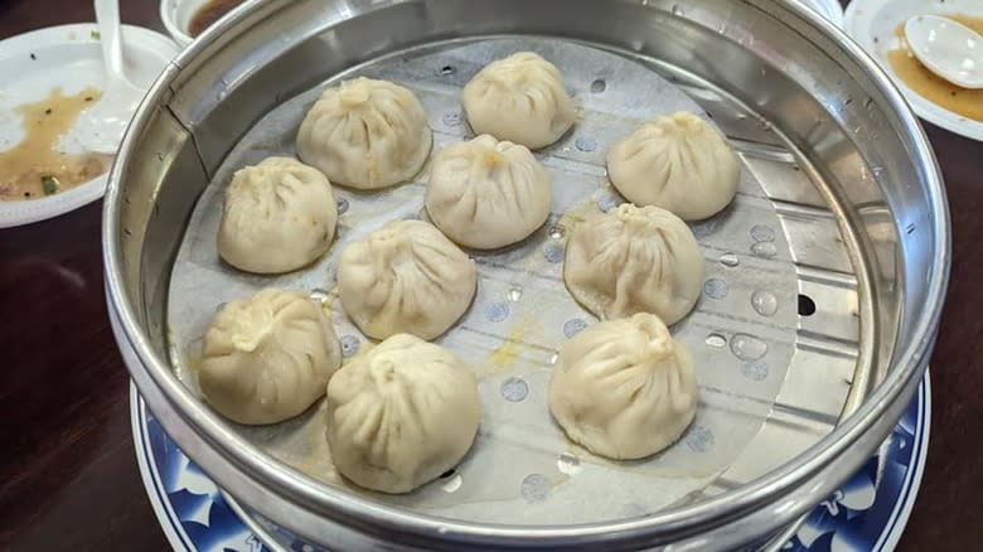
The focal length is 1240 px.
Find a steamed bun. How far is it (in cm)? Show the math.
Pixel: (401, 415)
Edges: (338, 470), (460, 361)
Span in the image = sqrt((460 - 338)^2 + (470 - 361)^2) = 164 px
Real span: about 5.0 cm
Distance = focal length * real span / span in the image = 1240 * 5.0 / 164 = 37.8 cm
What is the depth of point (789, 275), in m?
0.427
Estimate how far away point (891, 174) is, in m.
0.421
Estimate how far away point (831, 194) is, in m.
0.451
